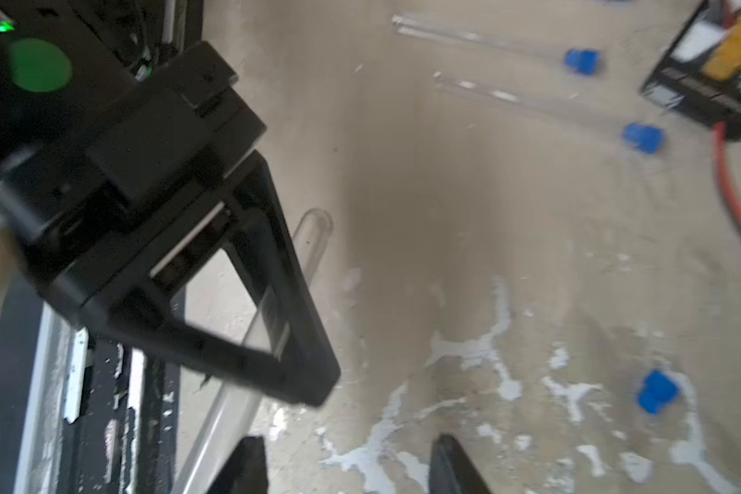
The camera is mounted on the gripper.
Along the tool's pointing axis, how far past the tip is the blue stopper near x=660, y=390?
123 mm

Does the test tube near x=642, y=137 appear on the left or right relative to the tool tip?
right

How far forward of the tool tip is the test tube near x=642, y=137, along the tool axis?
229 mm

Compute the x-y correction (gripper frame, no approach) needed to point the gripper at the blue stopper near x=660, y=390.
right by 173 mm, down by 113 mm

